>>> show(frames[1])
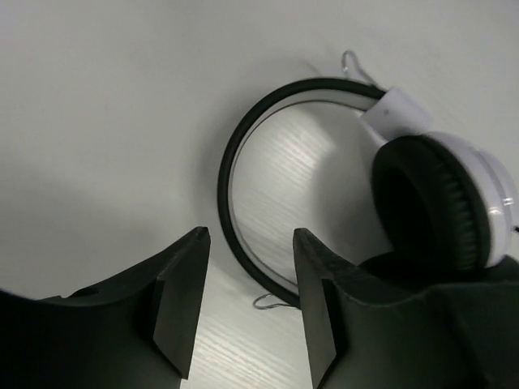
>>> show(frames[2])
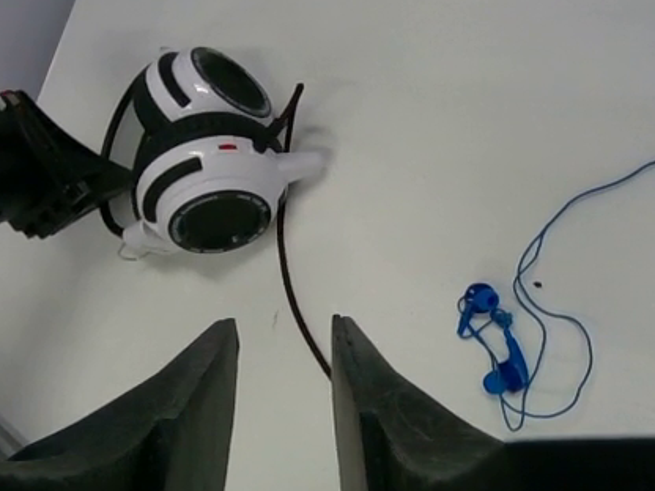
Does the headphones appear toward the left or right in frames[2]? Left
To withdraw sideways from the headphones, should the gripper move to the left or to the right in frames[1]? Left
